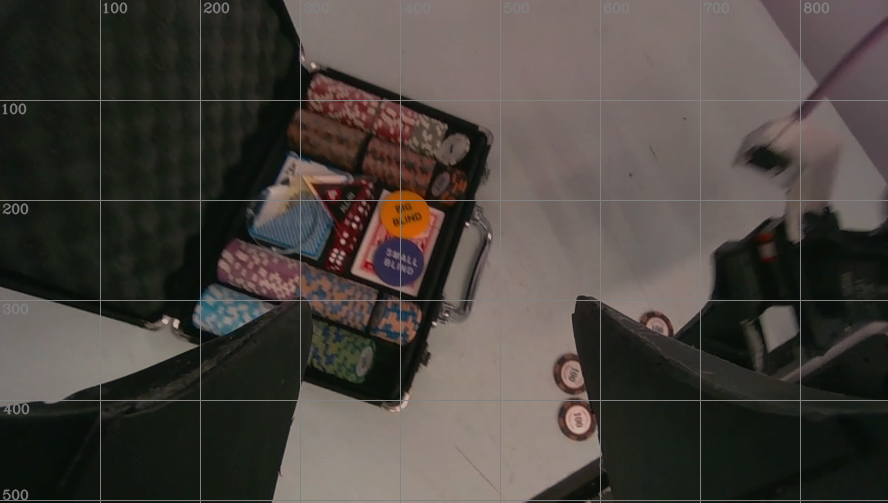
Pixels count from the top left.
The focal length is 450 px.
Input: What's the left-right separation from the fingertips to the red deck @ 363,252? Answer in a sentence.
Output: That's 0.077 m to the left.
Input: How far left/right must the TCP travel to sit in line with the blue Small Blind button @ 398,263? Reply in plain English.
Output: For the blue Small Blind button @ 398,263: 0.043 m to the left.
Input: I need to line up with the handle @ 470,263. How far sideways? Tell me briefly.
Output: Should be 0.026 m to the right.
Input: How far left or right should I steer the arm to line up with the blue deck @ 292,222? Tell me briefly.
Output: 0.139 m to the left, roughly.
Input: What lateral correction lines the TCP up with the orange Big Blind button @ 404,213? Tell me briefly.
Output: Maybe 0.038 m to the left.
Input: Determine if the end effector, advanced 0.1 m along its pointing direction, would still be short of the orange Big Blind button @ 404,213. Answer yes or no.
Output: yes
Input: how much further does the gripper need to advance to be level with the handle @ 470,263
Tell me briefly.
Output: Approximately 0.207 m.
